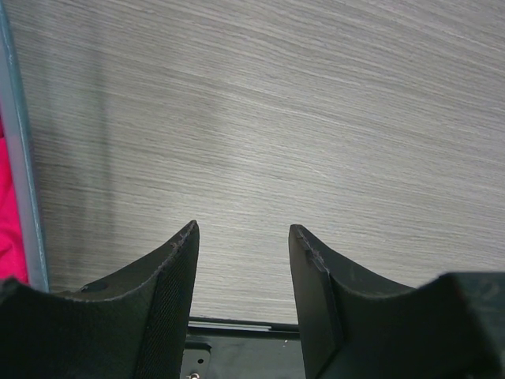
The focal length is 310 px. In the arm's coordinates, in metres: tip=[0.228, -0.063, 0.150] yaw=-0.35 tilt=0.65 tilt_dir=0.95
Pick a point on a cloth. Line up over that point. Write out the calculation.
Cloth: at (13, 262)
Spot straight below the gripper: (216, 173)
Offset right in the picture ≈ -0.146 m
Offset up in the picture ≈ -0.044 m
Picture right, in the arm's axes = (cos(yaw), sin(yaw)) = (cos(-0.35), sin(-0.35)) = (0.939, -0.343)
Picture up, in the arm's axes = (-sin(yaw), cos(yaw)) = (0.343, 0.939)
Move = offset right * picture right + offset up * picture up = -0.146 * (0.939, -0.343) + (-0.044) * (0.343, 0.939) = (-0.152, 0.009) m
Goal = tip + move = (0.228, -0.063) + (-0.152, 0.009) = (0.076, -0.054) m
Length of the move = sqrt((-0.152)^2 + 0.009^2) = 0.152 m
Already lined up (within 0.02 m)? 0.152 >= 0.02, so no
